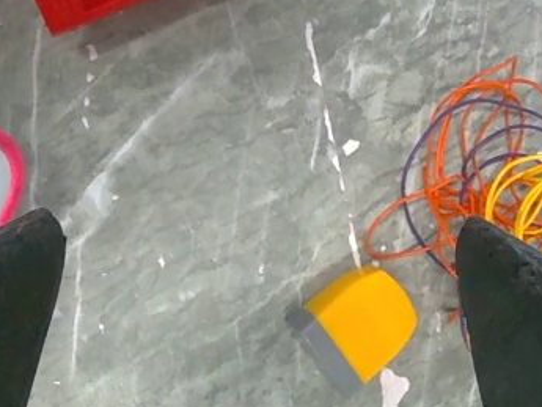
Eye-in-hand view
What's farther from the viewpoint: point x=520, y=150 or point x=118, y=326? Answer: Point x=520, y=150, I'd say.
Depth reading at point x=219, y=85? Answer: Point x=219, y=85 sits about 311mm away.
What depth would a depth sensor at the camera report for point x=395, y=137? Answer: It's roughly 338mm from the lens.
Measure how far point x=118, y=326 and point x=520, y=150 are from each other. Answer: The distance is about 224mm.
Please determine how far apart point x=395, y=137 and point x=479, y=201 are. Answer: It comes to 56mm.
